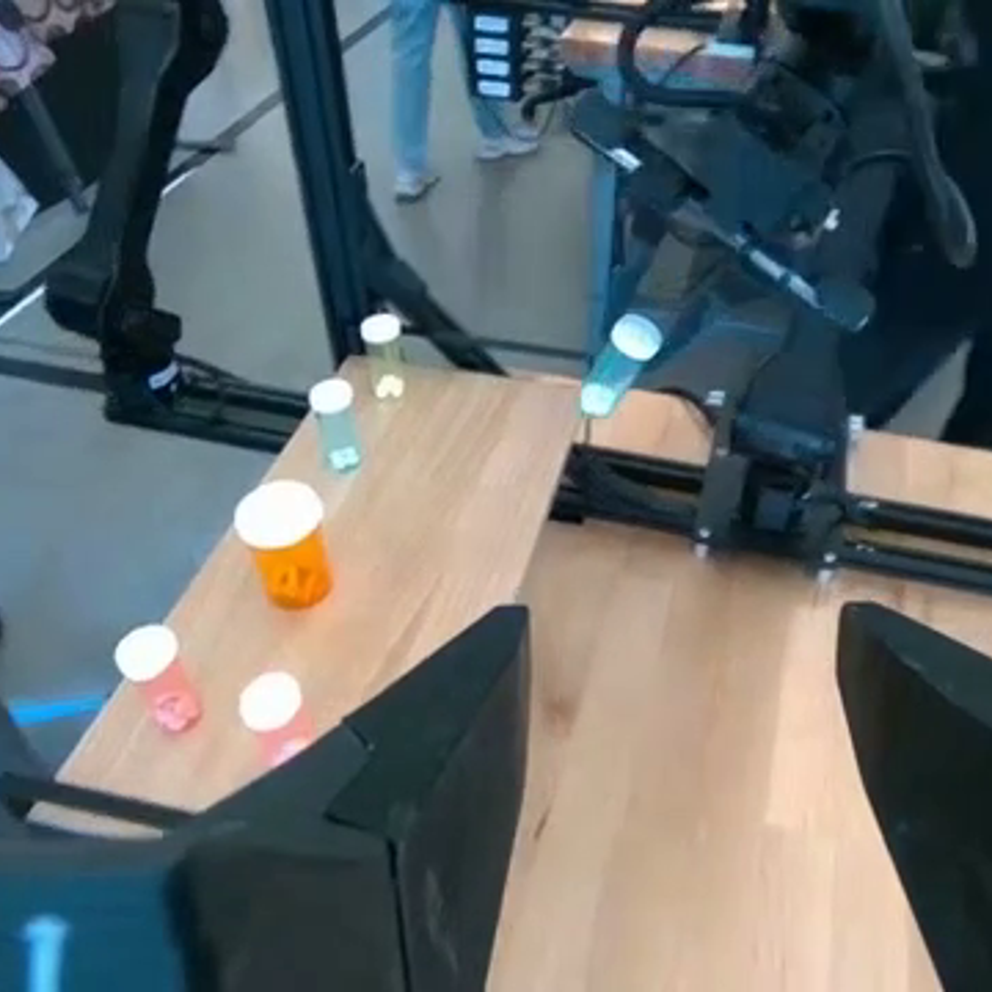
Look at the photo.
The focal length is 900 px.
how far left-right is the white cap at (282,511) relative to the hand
left: 0.188 m
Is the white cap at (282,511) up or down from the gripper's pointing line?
down
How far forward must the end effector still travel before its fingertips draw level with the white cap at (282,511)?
0.370 m
